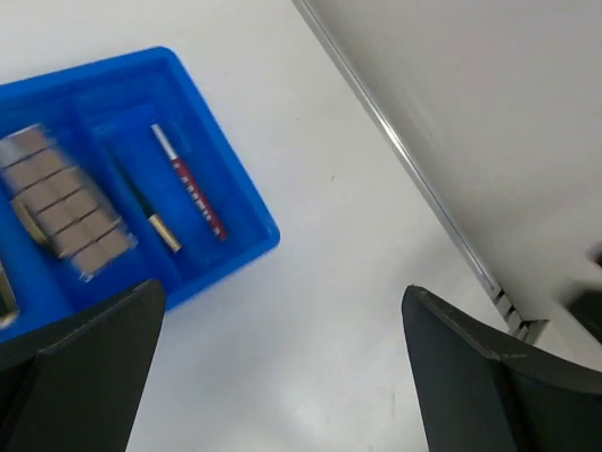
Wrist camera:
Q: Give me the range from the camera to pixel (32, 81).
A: 12.7 inches
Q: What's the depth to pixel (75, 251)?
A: 13.7 inches
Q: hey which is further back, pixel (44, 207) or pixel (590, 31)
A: pixel (590, 31)
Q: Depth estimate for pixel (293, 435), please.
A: 17.0 inches
